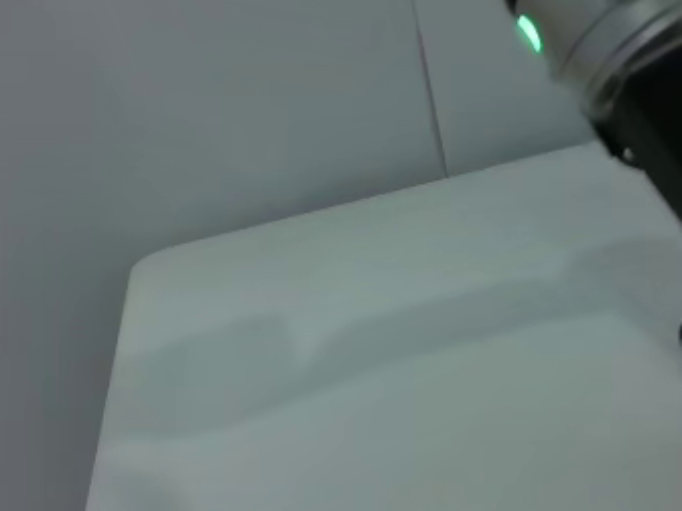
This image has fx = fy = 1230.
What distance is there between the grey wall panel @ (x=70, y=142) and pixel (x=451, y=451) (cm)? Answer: Close to 35.6 centimetres.
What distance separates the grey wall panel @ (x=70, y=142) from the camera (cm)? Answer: Close to 72.5 centimetres.
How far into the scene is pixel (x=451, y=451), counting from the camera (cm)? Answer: It's 46.6 centimetres away.
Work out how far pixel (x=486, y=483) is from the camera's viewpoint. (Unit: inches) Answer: Close to 17.4 inches.
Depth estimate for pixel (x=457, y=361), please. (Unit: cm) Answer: It's 53.3 centimetres away.
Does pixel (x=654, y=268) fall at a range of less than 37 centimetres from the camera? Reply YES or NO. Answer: NO.
